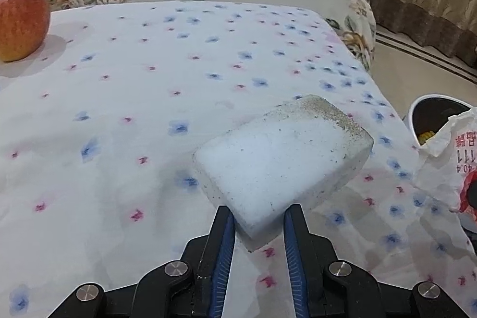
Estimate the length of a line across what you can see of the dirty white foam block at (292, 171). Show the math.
True size ≈ 5.1 cm
Opposite edges: (254, 119), (318, 205)
Apparent size = √((318 − 254)² + (205 − 119)²) = 107 px
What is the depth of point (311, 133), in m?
0.140
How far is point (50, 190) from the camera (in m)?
0.157
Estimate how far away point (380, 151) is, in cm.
22.6
